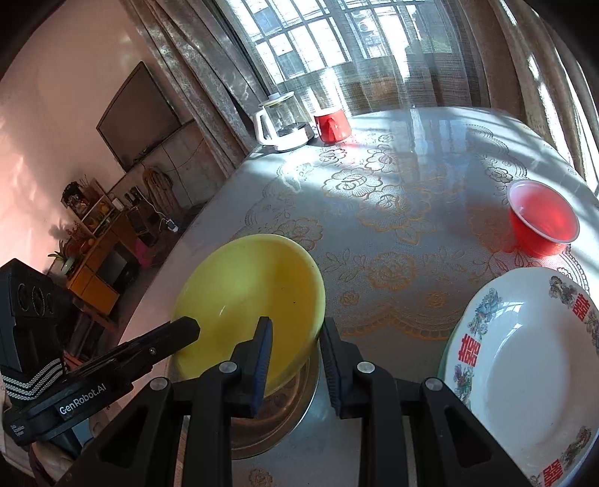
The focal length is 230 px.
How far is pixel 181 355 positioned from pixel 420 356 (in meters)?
0.196

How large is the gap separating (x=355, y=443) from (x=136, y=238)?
2.829 m

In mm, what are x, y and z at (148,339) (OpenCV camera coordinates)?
(-95, 50, 121)

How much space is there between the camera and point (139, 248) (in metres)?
2.153

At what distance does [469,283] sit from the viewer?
190mm

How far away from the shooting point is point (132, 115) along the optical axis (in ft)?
3.751

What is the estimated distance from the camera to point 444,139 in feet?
1.261

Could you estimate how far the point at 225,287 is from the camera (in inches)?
7.00

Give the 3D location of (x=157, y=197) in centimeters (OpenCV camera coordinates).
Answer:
(-120.5, -55.8, 170.8)

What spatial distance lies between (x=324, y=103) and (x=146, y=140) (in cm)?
137.6

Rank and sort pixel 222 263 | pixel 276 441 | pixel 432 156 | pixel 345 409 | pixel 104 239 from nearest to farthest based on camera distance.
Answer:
pixel 345 409 < pixel 276 441 < pixel 222 263 < pixel 432 156 < pixel 104 239

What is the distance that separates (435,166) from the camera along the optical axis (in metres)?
0.333

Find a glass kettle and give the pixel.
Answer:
(281, 123)

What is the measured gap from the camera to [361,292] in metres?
0.244

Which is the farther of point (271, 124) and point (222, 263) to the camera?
point (271, 124)

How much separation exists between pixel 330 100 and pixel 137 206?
1971 mm

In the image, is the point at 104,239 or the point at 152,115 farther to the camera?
the point at 104,239

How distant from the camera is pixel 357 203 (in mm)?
347
